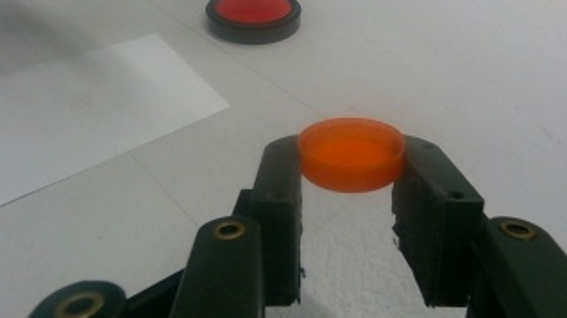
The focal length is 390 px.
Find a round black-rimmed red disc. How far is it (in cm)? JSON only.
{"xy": [253, 11], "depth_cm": 27.9}
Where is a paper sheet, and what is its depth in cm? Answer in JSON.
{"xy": [31, 124], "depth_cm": 20.4}
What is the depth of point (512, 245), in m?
0.06
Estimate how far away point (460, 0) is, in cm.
33.8
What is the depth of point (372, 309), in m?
0.14
